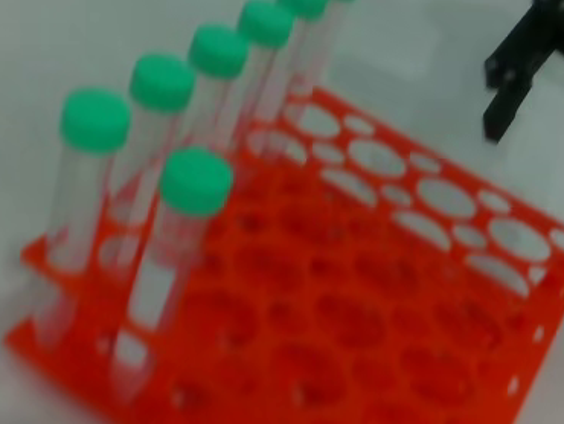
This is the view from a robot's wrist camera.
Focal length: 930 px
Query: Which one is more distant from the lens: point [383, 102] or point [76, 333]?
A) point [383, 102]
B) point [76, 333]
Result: A
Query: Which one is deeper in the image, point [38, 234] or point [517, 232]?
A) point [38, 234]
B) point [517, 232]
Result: B
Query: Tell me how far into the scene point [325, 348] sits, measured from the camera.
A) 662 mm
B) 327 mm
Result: B
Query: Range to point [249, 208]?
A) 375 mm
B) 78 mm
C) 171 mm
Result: A
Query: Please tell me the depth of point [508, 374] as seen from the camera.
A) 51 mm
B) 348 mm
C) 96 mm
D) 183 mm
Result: B
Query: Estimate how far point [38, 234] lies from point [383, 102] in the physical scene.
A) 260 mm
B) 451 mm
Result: A
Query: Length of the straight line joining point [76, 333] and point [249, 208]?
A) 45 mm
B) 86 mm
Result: B
